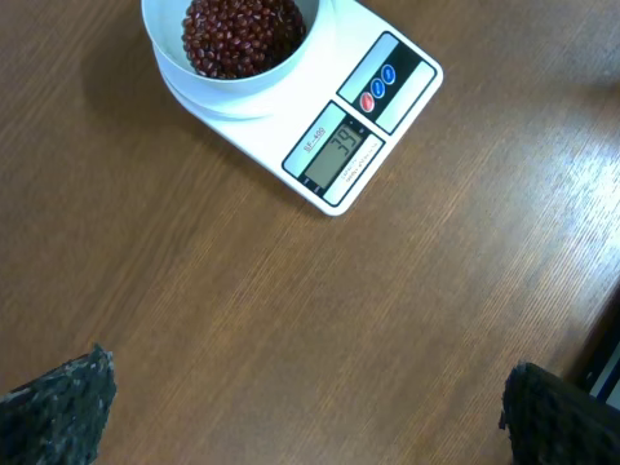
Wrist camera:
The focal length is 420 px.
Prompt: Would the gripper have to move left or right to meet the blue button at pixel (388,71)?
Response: Right, I think.

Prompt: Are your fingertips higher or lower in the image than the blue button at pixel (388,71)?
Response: The fingertips are lower in the image.

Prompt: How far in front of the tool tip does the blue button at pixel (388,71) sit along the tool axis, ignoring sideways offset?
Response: Roughly 290 millimeters.

